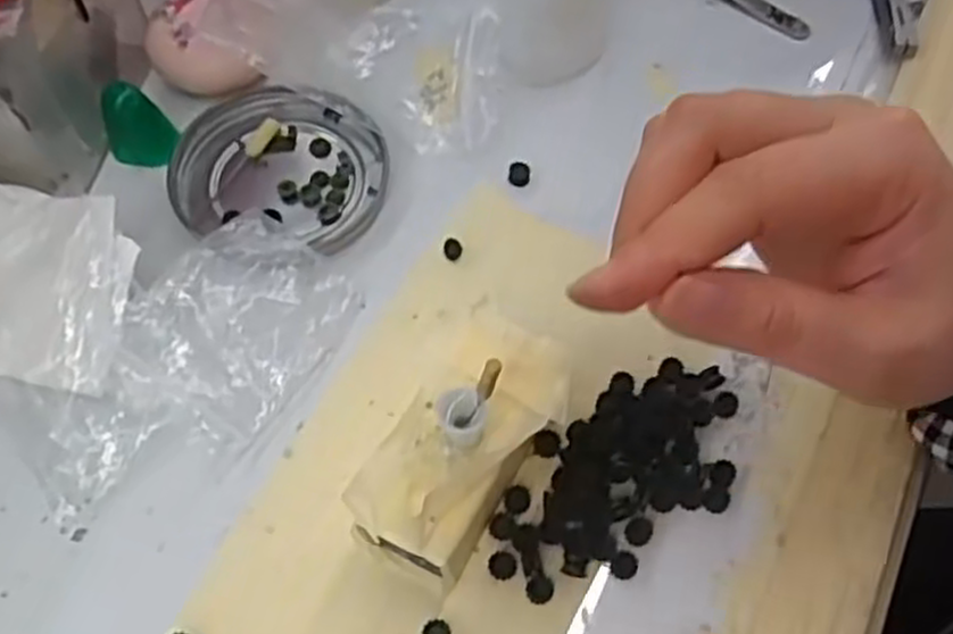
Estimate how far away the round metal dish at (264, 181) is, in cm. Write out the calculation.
Edges: (166, 170), (388, 170)
Real size ≈ 8.5 cm
Apparent size = 388 − 166 = 222 px
Focal length ≈ 870 px
Depth = focal length × real size ÷ apparent size = 870 × 8.5 ÷ 222 = 33.3 cm
